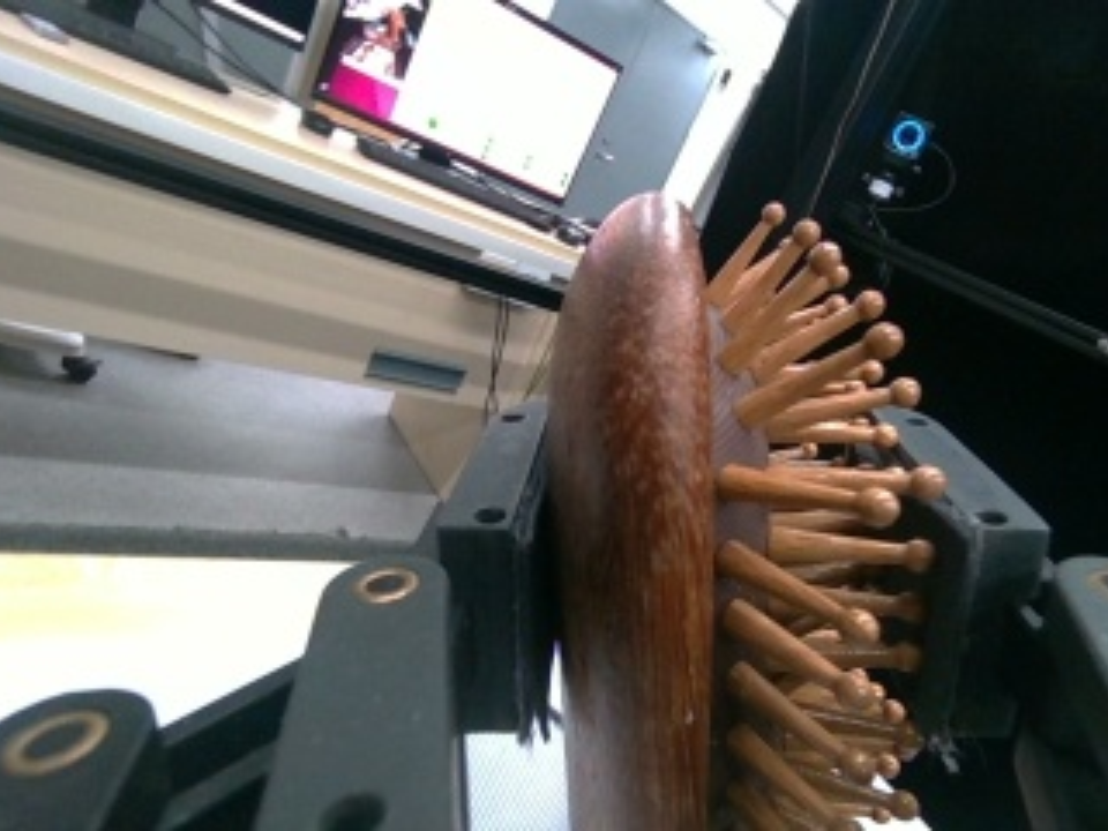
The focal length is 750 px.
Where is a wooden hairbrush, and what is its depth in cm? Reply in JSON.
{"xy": [773, 690], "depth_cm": 8.4}
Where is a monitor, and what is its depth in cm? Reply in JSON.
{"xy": [455, 77], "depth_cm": 164.4}
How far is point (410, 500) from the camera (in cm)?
186.7
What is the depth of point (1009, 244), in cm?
129.7
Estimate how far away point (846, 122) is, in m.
1.372
